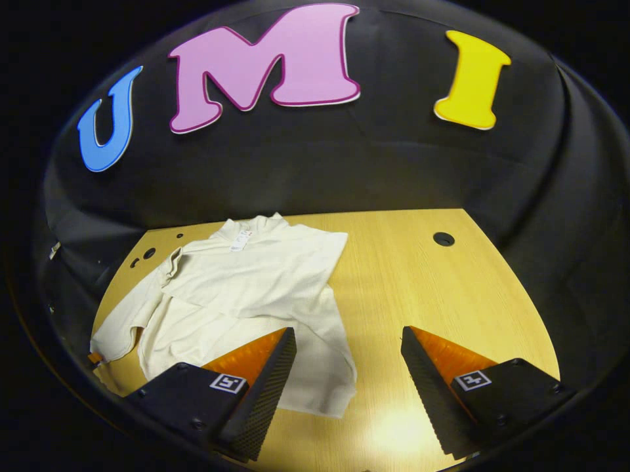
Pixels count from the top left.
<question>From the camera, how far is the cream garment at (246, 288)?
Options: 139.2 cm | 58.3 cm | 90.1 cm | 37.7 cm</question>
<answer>37.7 cm</answer>
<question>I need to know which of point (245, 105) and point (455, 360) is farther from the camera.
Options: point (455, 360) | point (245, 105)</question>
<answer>point (245, 105)</answer>
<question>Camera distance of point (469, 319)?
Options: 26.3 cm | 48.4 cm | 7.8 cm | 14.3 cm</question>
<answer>26.3 cm</answer>
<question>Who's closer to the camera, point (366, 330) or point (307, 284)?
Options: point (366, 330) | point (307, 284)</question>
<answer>point (366, 330)</answer>
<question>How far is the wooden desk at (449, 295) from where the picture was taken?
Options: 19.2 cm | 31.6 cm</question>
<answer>31.6 cm</answer>
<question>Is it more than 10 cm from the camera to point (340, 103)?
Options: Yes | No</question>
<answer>Yes</answer>
